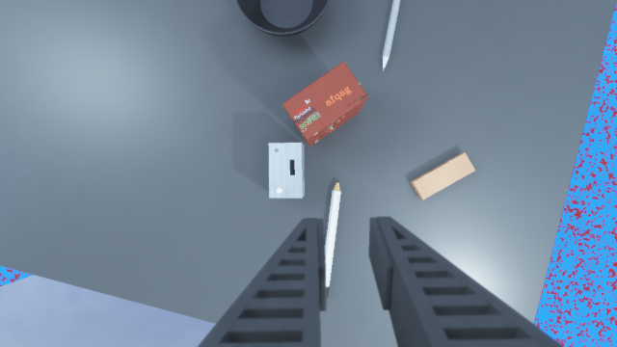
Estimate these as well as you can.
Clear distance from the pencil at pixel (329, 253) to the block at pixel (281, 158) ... 3 centimeters
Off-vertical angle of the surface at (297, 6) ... 90 degrees
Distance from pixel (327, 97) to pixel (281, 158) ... 9 centimeters
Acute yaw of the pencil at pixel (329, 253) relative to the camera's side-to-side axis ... 83 degrees
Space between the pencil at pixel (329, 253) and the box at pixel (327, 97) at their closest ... 5 centimeters
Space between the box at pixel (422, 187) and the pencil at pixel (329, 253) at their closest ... 9 centimeters
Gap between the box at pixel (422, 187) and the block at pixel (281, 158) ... 13 centimeters
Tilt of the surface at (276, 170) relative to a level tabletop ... 0 degrees
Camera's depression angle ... 88 degrees
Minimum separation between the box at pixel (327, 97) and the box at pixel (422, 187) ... 11 centimeters
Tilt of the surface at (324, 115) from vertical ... 90 degrees
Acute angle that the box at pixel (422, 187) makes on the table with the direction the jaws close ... 29 degrees
